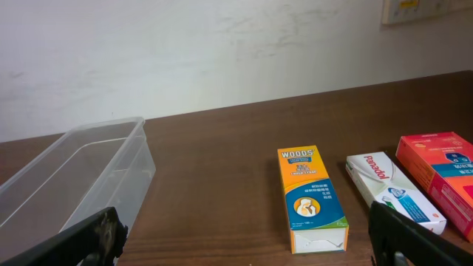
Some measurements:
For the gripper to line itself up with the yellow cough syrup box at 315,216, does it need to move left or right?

right

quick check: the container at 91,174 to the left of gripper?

yes

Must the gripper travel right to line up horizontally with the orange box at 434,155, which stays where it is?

yes

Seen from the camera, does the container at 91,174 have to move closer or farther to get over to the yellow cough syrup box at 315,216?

closer

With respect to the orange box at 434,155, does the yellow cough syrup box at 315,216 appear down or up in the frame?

down

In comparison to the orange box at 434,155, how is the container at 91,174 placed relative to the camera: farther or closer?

farther

